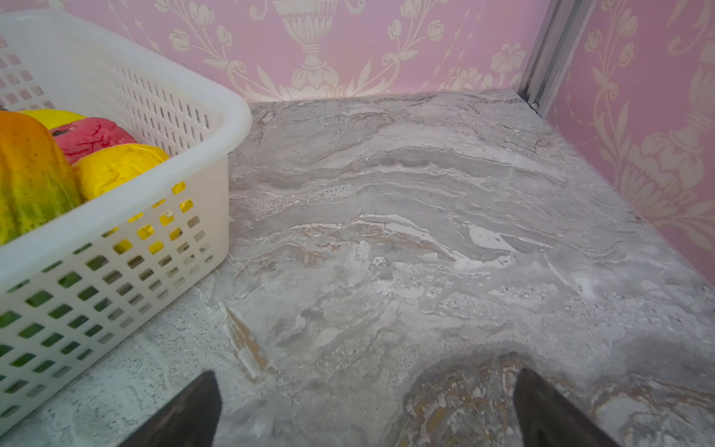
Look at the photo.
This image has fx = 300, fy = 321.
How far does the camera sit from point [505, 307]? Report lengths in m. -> Approximately 0.220 m
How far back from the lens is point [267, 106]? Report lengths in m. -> Approximately 0.426 m
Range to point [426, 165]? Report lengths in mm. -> Approximately 329 mm
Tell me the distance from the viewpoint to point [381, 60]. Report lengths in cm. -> Approximately 42.7 cm
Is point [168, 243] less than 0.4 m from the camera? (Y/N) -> Y
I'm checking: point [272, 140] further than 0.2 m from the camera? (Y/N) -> Y
